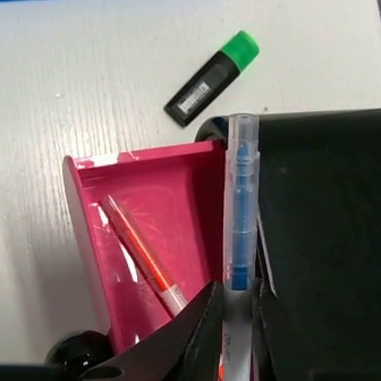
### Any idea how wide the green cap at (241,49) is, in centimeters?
2.5 cm.

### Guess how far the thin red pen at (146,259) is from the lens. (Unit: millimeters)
213 mm.

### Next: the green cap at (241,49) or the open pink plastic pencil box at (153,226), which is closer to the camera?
The open pink plastic pencil box.

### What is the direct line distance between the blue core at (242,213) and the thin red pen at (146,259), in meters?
0.096 m.

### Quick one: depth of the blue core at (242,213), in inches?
5.2 in.

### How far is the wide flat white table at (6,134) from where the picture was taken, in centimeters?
31.9 cm.

